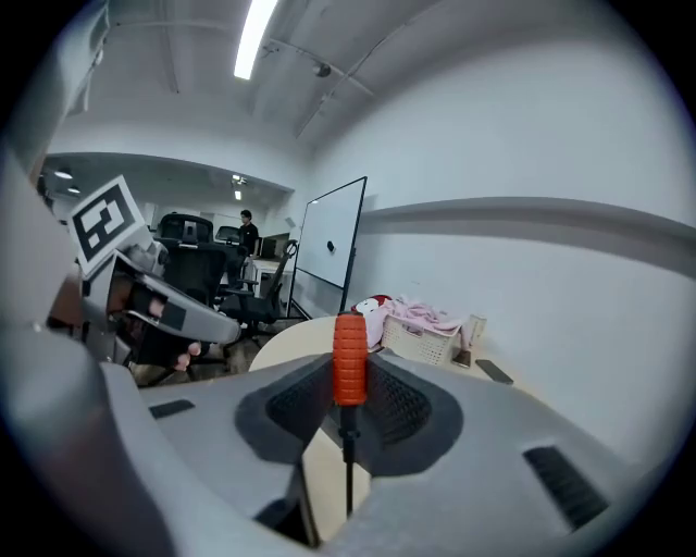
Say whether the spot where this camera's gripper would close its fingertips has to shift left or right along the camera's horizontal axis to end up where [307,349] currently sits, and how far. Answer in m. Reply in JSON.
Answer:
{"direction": "left", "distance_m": 0.130}

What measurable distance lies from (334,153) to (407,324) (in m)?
2.377

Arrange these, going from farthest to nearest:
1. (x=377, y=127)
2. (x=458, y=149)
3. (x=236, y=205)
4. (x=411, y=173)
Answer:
(x=236, y=205)
(x=377, y=127)
(x=411, y=173)
(x=458, y=149)

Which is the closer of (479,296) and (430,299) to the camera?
(479,296)

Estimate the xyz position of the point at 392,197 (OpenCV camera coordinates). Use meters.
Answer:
(0.303, -0.563, 1.101)

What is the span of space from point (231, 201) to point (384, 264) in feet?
14.617

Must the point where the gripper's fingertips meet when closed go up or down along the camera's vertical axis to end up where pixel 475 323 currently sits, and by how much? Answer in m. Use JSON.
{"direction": "down", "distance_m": 0.159}

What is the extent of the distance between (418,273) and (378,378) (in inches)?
41.35

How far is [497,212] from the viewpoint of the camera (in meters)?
0.664

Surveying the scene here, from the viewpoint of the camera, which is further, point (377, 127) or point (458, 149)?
point (377, 127)

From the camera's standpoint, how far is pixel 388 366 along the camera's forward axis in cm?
9.0

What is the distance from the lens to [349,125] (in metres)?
1.734

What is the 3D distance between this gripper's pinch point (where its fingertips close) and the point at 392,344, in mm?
499

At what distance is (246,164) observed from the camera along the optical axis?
208.5cm

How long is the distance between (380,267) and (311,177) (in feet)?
7.228

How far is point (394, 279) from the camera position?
1195 mm

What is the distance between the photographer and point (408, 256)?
111.5 cm

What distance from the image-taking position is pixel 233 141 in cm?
185.7

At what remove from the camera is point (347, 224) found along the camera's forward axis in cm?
126.4

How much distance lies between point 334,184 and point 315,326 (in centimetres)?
176.2

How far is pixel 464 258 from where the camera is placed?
809mm

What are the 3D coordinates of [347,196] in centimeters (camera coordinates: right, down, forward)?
(-2.2, -67.2, 131.4)

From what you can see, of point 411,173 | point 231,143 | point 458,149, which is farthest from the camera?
point 231,143

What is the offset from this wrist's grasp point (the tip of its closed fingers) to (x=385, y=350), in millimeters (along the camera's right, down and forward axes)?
(101, 146, 300)

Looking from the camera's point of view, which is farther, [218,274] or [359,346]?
[218,274]

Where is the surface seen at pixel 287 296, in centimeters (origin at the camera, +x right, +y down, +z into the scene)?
(-95.0, 32.0, 240.1)

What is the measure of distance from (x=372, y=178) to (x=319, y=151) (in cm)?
193.4
